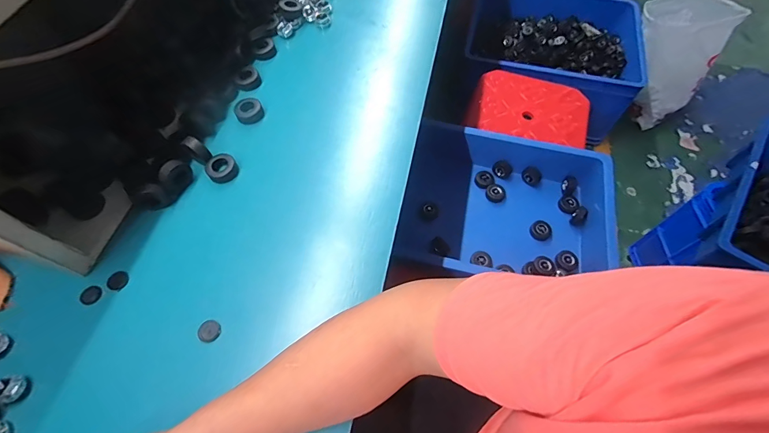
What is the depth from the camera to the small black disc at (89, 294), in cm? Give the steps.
Edges: (79, 295), (102, 295)
Real size across the view ~ 2.4 cm
Size in pixels = 102 - 79 = 23 px
Focal length ~ 370 px
Distance = focal length * real size / size in pixels = 370 * 2.4 / 23 = 38.6 cm
